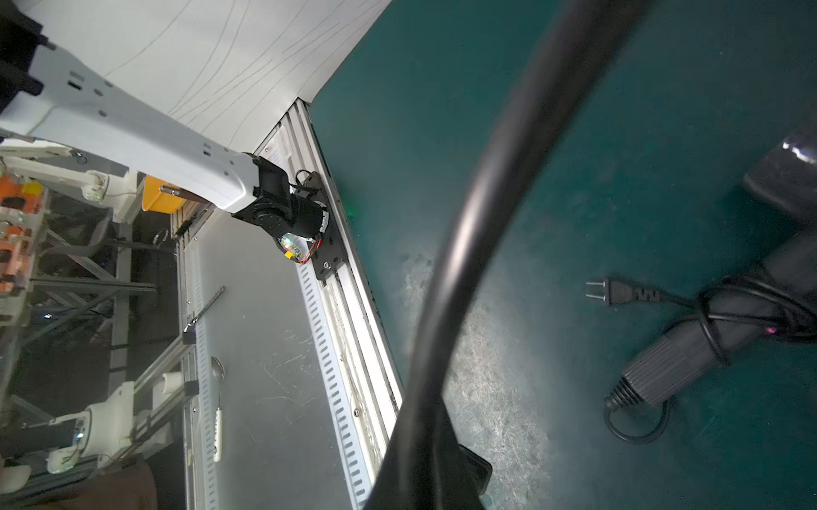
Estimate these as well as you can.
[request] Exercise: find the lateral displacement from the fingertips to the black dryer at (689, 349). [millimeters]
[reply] Right by 210 mm
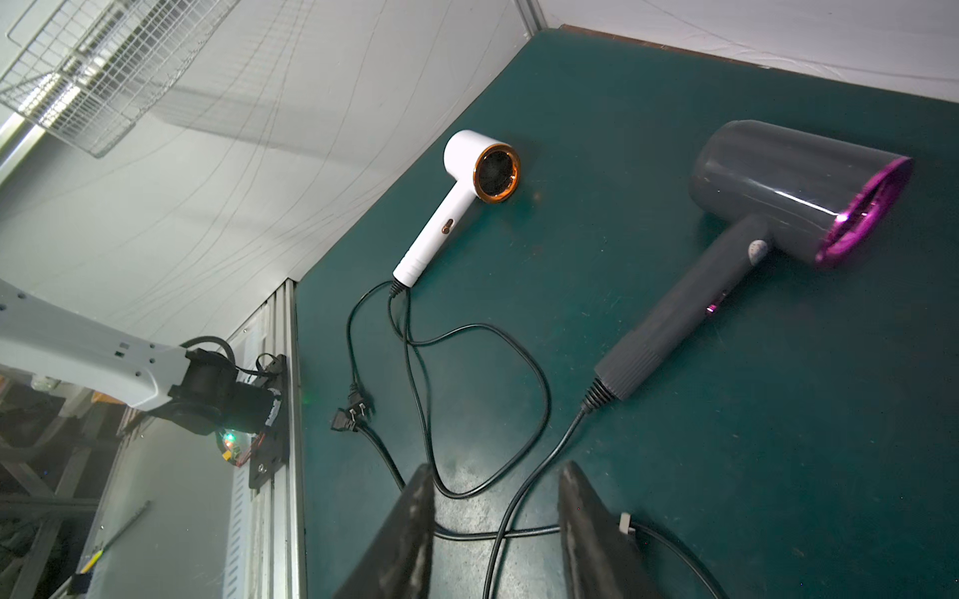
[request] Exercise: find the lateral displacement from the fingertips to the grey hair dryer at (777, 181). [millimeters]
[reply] Right by 208 mm
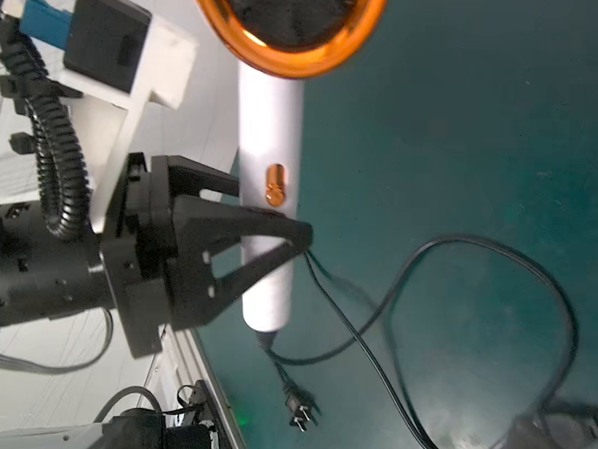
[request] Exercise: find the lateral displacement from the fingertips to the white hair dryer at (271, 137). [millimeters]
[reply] Left by 26 mm
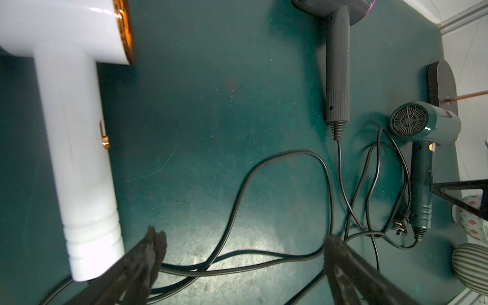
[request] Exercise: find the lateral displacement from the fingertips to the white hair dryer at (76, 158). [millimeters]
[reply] Left by 118 mm
